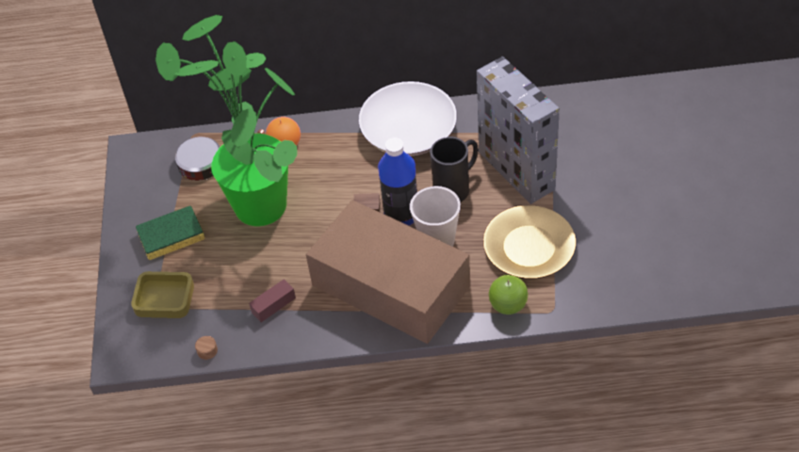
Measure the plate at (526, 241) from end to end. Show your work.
Actual size ≈ 15.5 cm
Edge pixels: (484, 241), (575, 241)
Size in pixels = 575 - 484 = 91 px
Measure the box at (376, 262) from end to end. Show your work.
Actual size ≈ 25.3 cm
Edge pixels: (321, 235), (457, 303)
Size in pixels = √((457 - 321)² + (303 - 235)²) = 152 px
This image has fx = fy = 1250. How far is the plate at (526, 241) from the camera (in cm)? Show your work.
Depth = focal length × actual size / size in pixels = 1250 × 15.5 / 91 = 212.9 cm
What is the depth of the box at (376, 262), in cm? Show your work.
Depth = focal length × actual size / size in pixels = 1250 × 25.3 / 152 = 208.1 cm
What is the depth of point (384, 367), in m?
2.86
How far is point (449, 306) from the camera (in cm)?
206.1
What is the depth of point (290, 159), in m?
2.04
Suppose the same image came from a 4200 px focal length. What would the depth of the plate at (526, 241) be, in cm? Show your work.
Depth = focal length × actual size / size in pixels = 4200 × 15.5 / 91 = 715.4 cm
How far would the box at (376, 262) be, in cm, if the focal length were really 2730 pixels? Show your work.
Depth = focal length × actual size / size in pixels = 2730 × 25.3 / 152 = 454.4 cm
